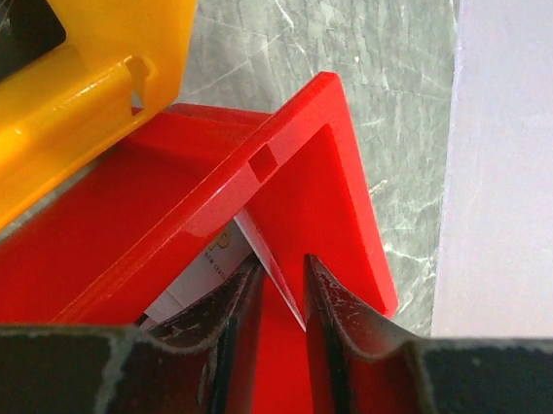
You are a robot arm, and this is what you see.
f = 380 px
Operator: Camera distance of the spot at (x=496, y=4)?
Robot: approximately 309 mm
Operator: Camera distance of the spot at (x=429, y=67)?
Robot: approximately 312 mm
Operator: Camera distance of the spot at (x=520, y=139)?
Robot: approximately 334 mm
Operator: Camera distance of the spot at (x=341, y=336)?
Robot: approximately 69 mm
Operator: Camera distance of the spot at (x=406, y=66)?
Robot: approximately 285 mm
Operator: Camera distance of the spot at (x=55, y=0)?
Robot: approximately 105 mm
